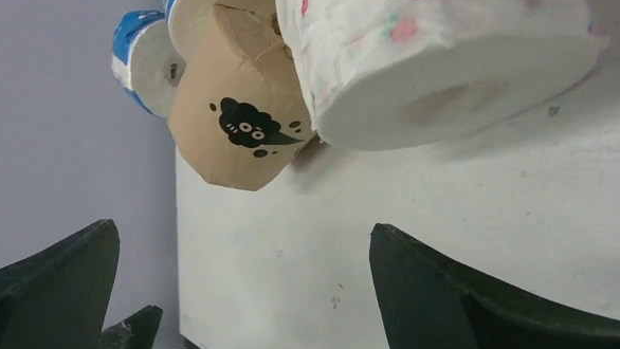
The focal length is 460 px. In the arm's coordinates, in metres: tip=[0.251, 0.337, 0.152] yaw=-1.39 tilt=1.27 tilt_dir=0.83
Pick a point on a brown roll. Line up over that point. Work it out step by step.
Brown roll: at (239, 117)
Where the gripper would land: (520, 211)
Error right in the image ~ -0.128 m
Error up in the image ~ 0.052 m
Image right, in the arm's axes = (cos(yaw), sin(yaw)) = (cos(-1.39), sin(-1.39)) = (0.180, -0.984)
Image up, in the arm's axes = (-sin(yaw), cos(yaw)) = (0.984, 0.180)
Move = error right * image right + error up * image up = -0.128 * (0.180, -0.984) + 0.052 * (0.984, 0.180) = (0.028, 0.135) m
New position = tip + move = (0.251, 0.337) + (0.028, 0.135) = (0.279, 0.472) m
Length of the move = sqrt(0.028**2 + 0.135**2) = 0.138 m
Lined up before the move (within 0.02 m)? 0.138 >= 0.02, so no
